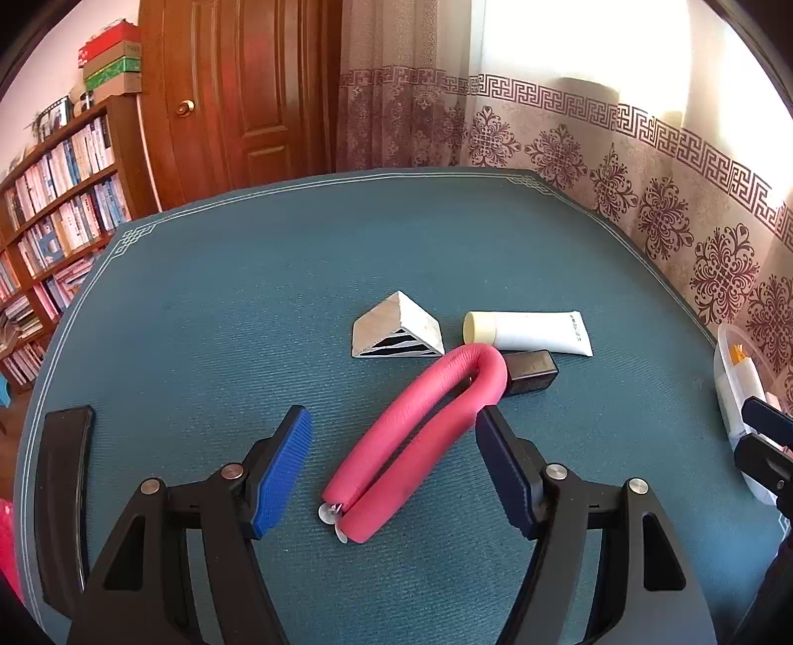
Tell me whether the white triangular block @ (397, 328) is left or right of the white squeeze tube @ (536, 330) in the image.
left
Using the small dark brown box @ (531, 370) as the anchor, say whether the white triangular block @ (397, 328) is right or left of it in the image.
left
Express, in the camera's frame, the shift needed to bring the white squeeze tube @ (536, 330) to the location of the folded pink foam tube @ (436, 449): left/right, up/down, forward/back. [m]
left 0.075, then down 0.050, then back 0.063
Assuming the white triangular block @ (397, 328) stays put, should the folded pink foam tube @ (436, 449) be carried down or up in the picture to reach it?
up
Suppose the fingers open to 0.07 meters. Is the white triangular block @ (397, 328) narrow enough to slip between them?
Yes
